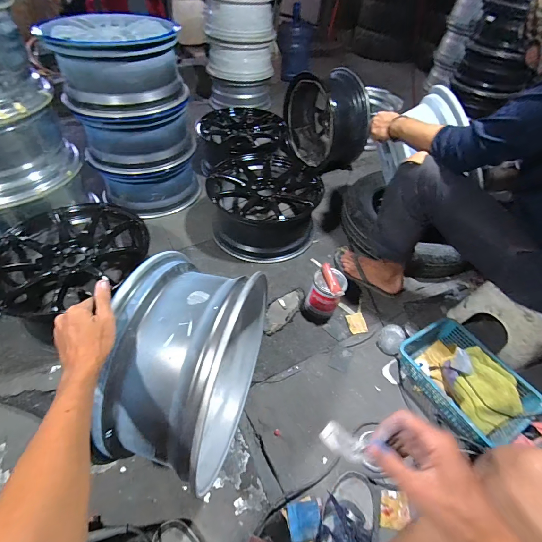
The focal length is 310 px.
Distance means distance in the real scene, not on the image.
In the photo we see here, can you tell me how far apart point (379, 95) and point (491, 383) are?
1.440 metres

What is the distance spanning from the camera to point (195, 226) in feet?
4.114

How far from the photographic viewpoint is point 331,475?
707 mm

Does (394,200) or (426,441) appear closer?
(426,441)

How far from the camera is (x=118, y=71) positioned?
983 millimetres

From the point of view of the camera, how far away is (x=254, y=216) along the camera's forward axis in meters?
1.295

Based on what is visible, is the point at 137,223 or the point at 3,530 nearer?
the point at 3,530

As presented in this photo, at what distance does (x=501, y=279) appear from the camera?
0.768m

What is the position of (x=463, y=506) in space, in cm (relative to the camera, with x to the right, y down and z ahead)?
(17.8, 21.8, 28.7)

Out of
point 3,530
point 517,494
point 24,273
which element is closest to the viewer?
point 3,530

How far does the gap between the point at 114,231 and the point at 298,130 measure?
1.075 metres

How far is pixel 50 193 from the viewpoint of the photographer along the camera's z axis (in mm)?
1065

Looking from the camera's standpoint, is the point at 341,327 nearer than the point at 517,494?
No

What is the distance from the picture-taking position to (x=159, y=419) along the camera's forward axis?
18.77 inches

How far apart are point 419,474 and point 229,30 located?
2056 millimetres

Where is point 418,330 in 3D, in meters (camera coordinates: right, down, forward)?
(0.446, 0.180, 0.941)

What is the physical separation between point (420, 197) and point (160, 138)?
94.7cm

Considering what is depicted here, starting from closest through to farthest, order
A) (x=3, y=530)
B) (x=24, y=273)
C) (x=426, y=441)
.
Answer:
1. (x=3, y=530)
2. (x=426, y=441)
3. (x=24, y=273)

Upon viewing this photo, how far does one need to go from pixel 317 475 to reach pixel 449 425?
0.368 m

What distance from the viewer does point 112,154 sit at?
3.664 feet

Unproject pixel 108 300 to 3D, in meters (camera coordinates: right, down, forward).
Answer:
(-0.251, 0.045, 0.480)

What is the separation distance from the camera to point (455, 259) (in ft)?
3.356

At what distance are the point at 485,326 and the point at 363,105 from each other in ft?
3.117
